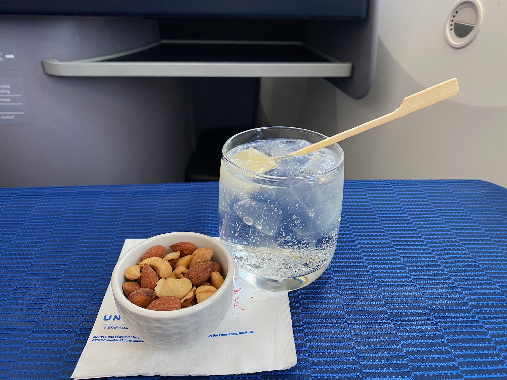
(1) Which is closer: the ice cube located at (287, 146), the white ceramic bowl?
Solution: The white ceramic bowl.
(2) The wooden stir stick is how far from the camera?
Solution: 28.2 cm.
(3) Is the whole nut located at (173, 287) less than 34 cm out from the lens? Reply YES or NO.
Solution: YES.
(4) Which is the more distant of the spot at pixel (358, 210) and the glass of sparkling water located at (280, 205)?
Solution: The spot at pixel (358, 210).
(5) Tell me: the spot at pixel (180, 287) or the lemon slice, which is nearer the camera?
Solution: The spot at pixel (180, 287).
